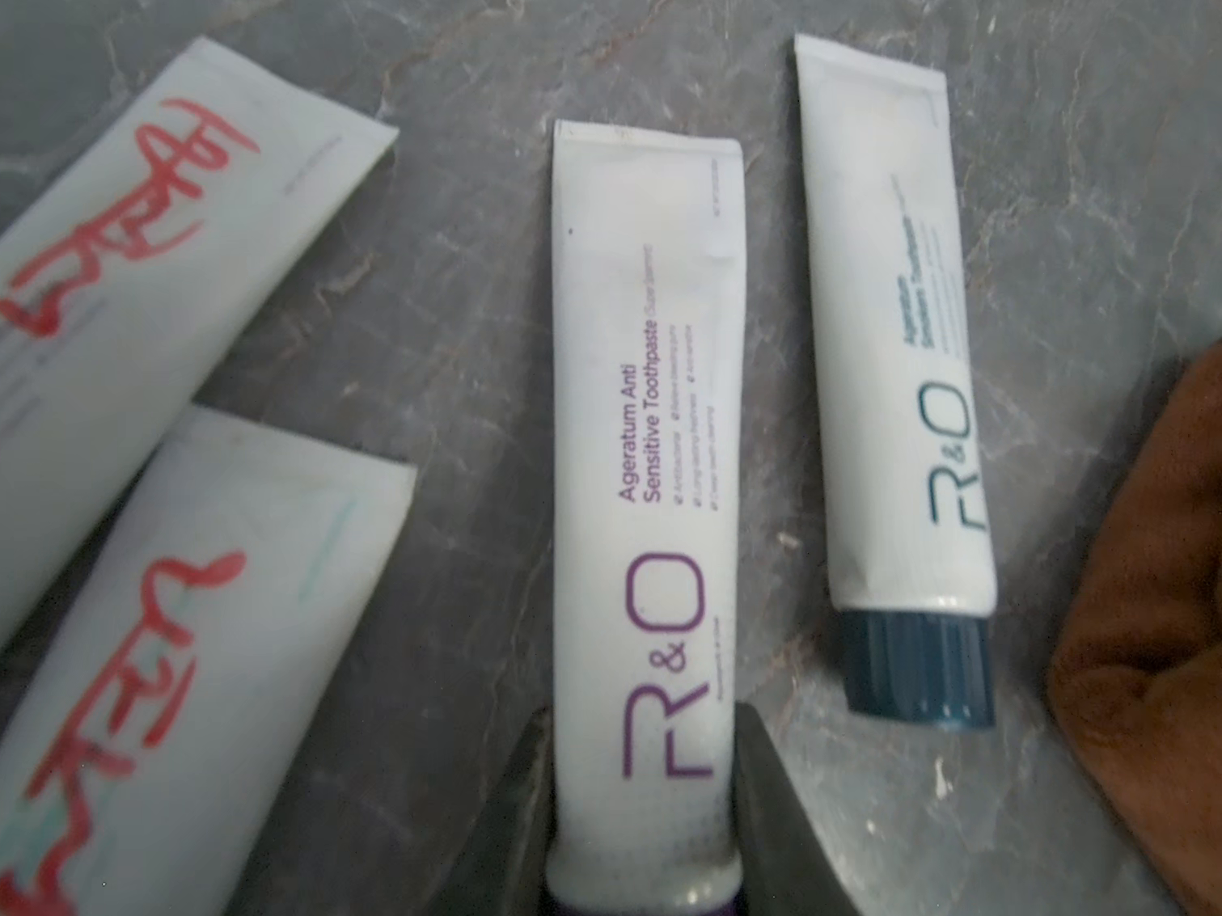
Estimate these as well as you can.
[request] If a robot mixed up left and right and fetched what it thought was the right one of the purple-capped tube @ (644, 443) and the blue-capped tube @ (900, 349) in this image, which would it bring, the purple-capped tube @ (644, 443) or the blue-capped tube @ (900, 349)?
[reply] the purple-capped tube
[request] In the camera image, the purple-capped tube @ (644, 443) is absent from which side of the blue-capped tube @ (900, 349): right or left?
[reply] right
